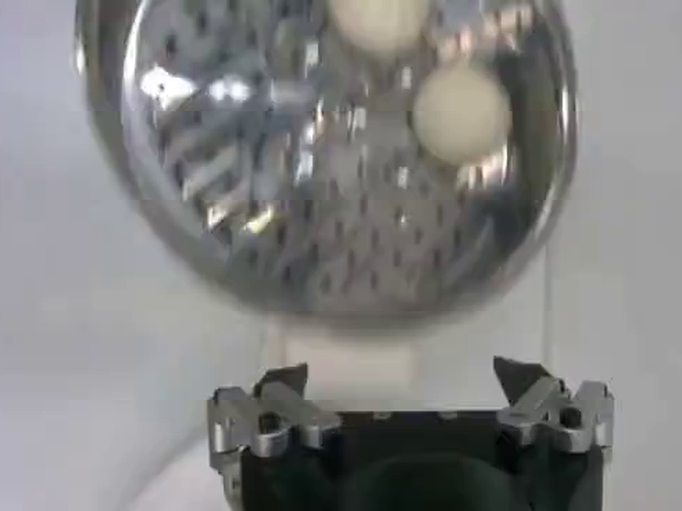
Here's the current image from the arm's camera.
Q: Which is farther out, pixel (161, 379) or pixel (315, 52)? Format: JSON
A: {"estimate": "pixel (161, 379)"}
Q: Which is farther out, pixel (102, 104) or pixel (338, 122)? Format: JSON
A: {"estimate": "pixel (338, 122)"}
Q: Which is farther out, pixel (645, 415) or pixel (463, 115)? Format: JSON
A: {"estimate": "pixel (645, 415)"}
